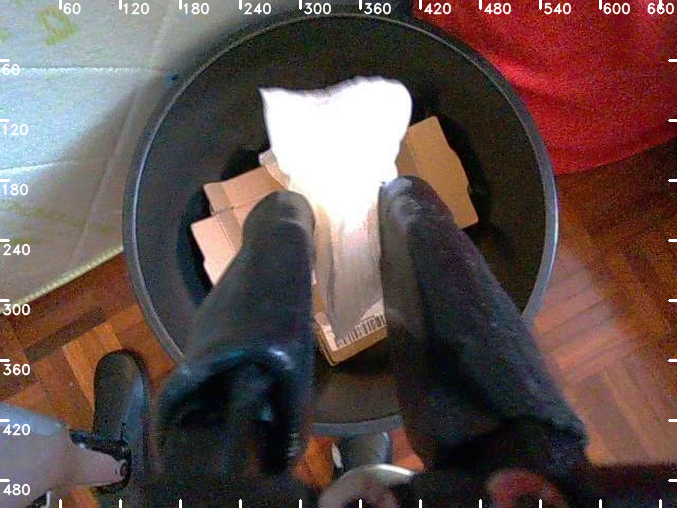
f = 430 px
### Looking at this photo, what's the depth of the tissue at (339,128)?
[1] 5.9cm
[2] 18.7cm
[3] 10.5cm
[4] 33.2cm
[3]

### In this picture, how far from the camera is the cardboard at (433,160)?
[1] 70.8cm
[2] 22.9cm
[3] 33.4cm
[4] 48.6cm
[3]

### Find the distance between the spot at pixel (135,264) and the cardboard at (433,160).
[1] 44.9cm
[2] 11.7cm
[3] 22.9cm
[3]

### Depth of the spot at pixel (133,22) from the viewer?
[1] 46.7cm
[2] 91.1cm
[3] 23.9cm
[3]

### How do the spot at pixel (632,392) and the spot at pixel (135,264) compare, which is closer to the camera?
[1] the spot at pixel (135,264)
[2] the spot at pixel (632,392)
[1]

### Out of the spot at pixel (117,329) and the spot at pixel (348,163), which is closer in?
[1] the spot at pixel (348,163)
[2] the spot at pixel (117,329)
[1]

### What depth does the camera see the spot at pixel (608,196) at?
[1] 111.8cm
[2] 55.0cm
[2]

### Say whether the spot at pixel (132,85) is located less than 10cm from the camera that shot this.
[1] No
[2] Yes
[1]

